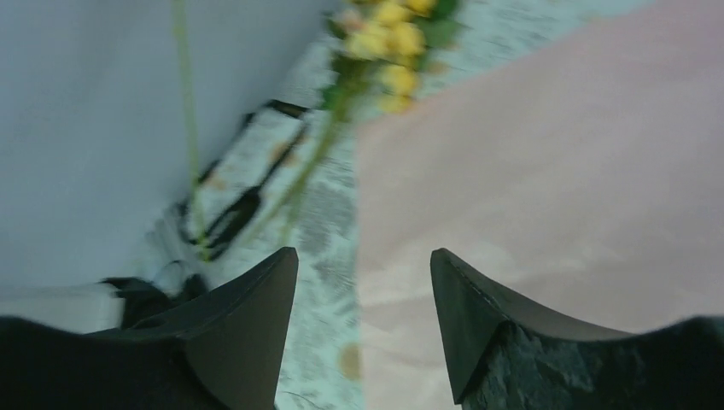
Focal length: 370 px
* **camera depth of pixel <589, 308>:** 0.322 m
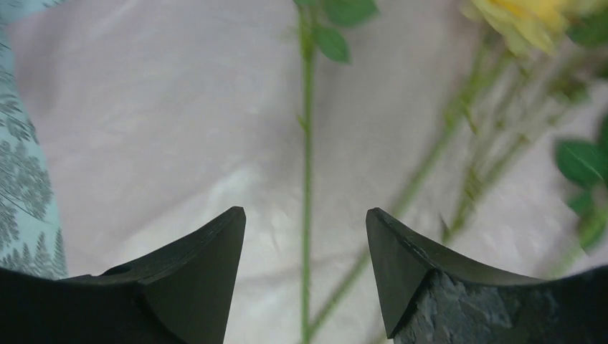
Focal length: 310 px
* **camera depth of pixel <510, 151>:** 0.240 m
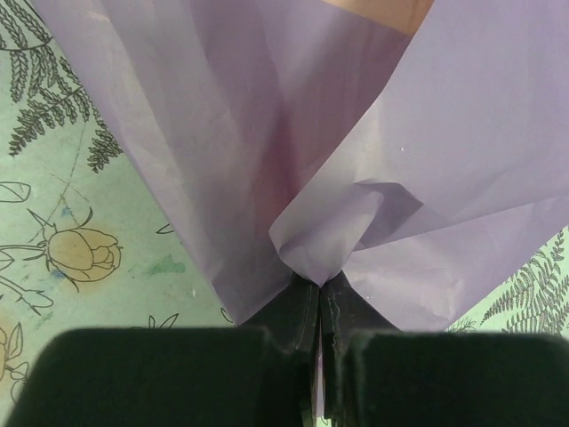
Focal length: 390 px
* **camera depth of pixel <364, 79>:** 0.156 m
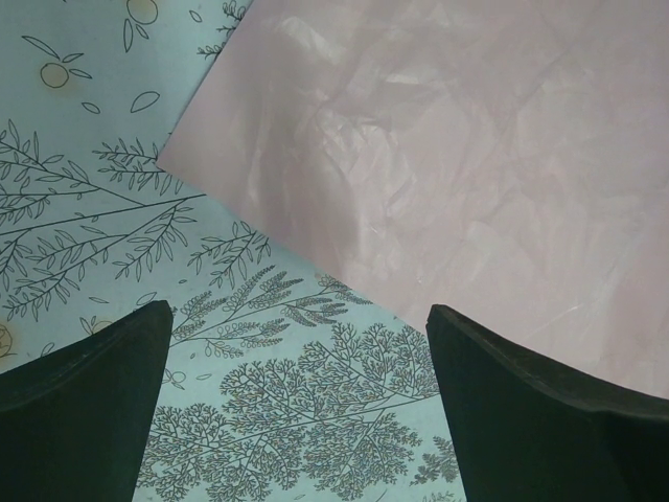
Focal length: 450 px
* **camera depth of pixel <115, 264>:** 0.170 m
